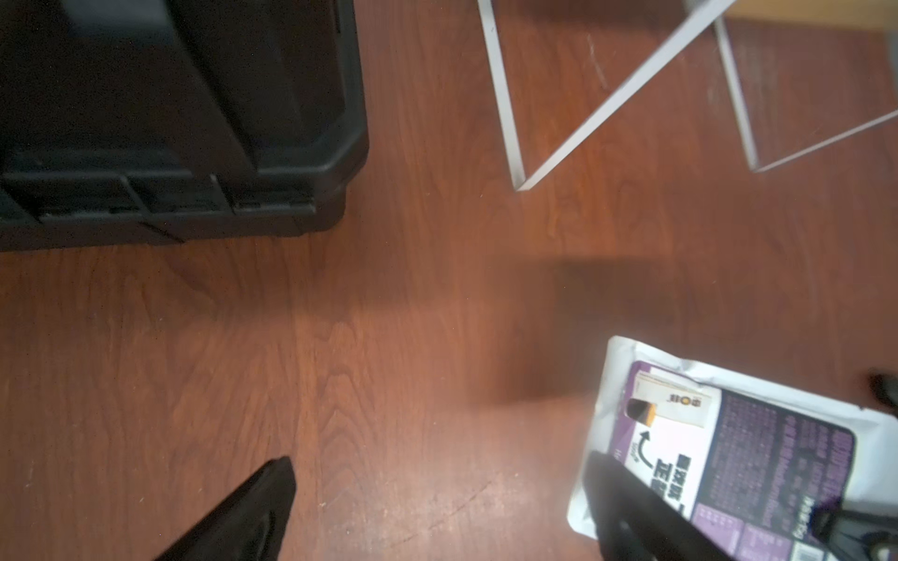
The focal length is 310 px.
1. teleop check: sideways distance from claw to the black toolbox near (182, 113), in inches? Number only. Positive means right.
-2.6
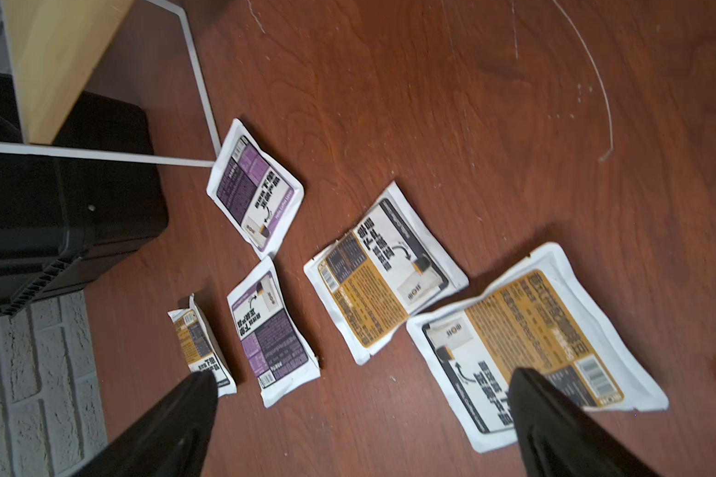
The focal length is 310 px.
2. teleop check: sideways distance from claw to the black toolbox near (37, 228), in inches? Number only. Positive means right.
-13.5
